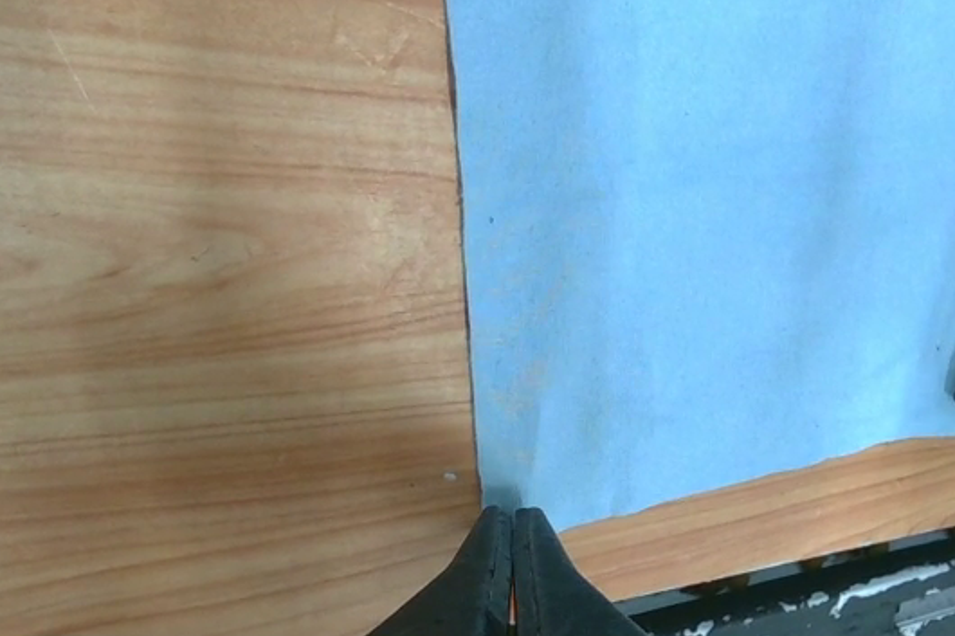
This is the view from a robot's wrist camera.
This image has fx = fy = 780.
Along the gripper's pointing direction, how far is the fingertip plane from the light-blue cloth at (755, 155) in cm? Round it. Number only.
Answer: 5
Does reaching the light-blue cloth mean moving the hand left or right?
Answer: right
